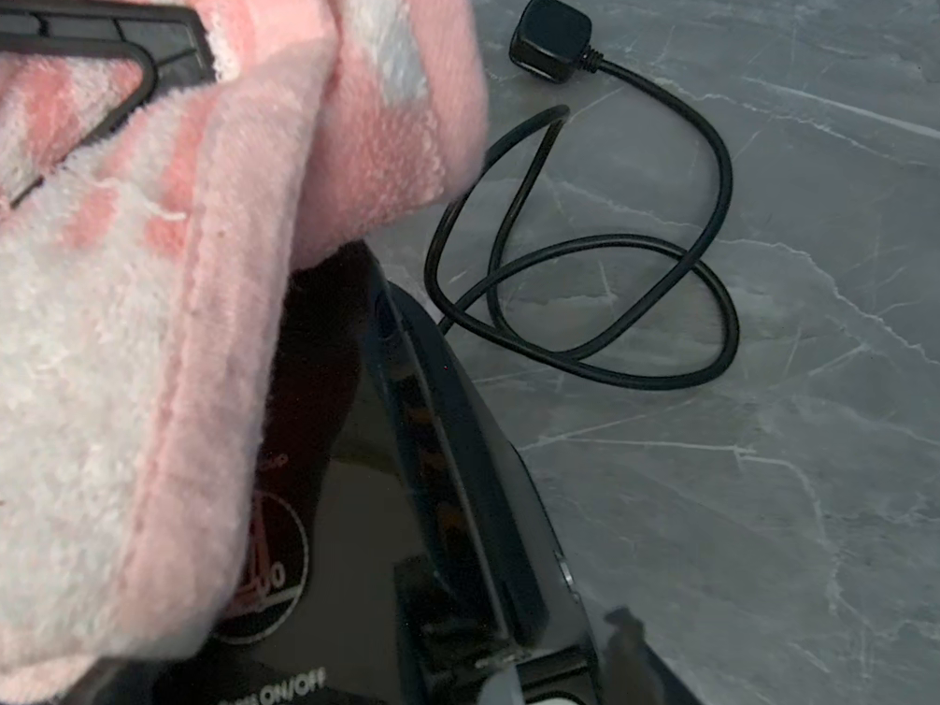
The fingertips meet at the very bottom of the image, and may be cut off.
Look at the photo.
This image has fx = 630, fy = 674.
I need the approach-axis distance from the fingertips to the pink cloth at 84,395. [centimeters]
0.8 centimeters

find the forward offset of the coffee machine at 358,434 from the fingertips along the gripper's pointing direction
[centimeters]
2.6 centimeters

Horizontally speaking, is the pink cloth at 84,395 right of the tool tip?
no

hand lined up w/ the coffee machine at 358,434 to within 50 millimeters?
yes

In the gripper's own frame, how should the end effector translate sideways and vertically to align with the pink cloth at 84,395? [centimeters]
4.0 centimeters left / 4.1 centimeters up

